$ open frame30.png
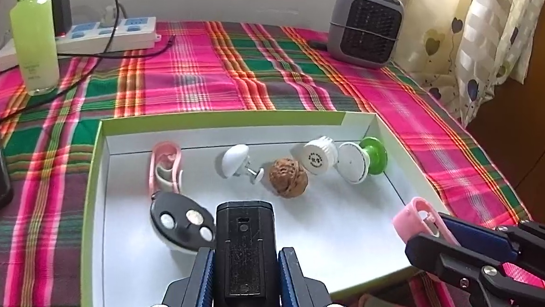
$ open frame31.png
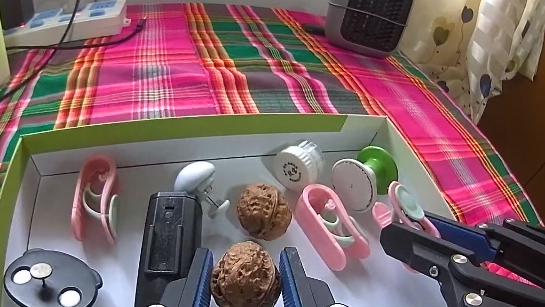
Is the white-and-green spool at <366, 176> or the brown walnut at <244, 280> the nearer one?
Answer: The brown walnut.
